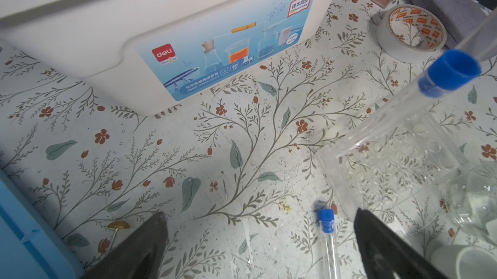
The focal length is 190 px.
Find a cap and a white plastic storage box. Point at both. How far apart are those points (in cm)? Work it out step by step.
Cap: pixel (456, 68), depth: about 8.6 cm
White plastic storage box: pixel (149, 18), depth: about 13.0 cm
Offset in the image plane: about 16.8 cm
Depth offset = 13.0 - 8.6 = 4.4 cm
Distance = sqrt(offset in the image plane^2 + depth offset^2) = sqrt(16.8^2 + 4.4^2) = 17.4 cm
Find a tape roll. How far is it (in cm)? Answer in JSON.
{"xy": [410, 32], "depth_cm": 31.6}
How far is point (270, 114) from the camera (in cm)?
25.1
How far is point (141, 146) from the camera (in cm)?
22.8
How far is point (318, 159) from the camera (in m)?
0.231
